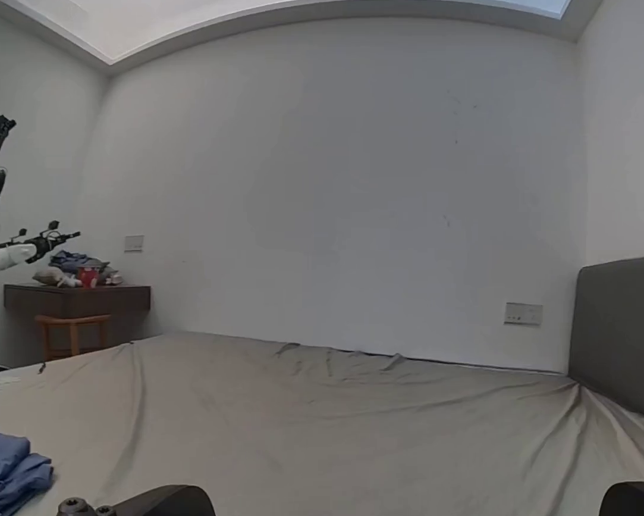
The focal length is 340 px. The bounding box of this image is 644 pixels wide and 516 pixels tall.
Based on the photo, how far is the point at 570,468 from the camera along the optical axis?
1.352 feet

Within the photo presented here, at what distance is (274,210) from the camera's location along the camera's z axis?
169.4 centimetres

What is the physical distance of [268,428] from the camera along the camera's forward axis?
0.66 meters

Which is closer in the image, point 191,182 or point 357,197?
point 357,197

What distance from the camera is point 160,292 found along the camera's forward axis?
6.151ft

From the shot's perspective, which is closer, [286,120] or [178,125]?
[286,120]

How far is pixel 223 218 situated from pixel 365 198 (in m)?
0.75

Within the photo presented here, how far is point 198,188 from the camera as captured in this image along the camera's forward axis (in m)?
1.85

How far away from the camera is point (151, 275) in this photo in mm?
1907

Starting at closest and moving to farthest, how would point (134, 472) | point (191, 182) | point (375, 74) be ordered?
point (134, 472)
point (375, 74)
point (191, 182)

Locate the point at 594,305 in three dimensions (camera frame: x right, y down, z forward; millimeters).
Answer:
(1049, 144, 1008)

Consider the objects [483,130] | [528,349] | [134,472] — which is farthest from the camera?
[483,130]

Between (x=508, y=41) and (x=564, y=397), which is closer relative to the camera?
(x=564, y=397)

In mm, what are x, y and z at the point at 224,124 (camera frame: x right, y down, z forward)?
(-582, -771, 1854)

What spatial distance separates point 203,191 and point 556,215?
5.914 ft

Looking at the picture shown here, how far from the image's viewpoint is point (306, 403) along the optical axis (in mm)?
824

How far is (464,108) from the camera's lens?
1.47 m

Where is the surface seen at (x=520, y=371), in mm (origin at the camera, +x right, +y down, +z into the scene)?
(850, 475, 1223)

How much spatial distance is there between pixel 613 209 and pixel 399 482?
131.5cm

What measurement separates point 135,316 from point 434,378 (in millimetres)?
1782

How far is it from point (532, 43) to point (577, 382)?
1.79 meters

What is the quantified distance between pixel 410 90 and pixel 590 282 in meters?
1.25

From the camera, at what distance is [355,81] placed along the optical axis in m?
1.66
